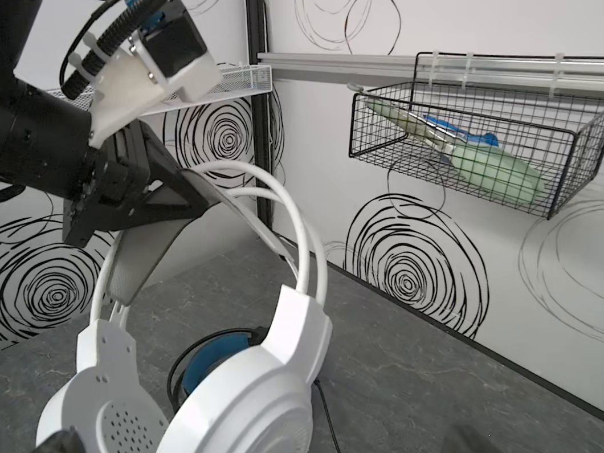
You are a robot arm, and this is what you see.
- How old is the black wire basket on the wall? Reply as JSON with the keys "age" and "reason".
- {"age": null, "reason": "The photo can't show how old the basket is."}
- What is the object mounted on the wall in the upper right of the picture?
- A black wire basket.
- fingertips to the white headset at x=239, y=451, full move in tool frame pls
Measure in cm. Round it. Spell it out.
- Left one centimetre / down six centimetres / forward four centimetres
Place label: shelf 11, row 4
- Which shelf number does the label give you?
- Shelf 11
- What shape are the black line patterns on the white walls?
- They are roughly circular, drawn as scribbled concentric rings.
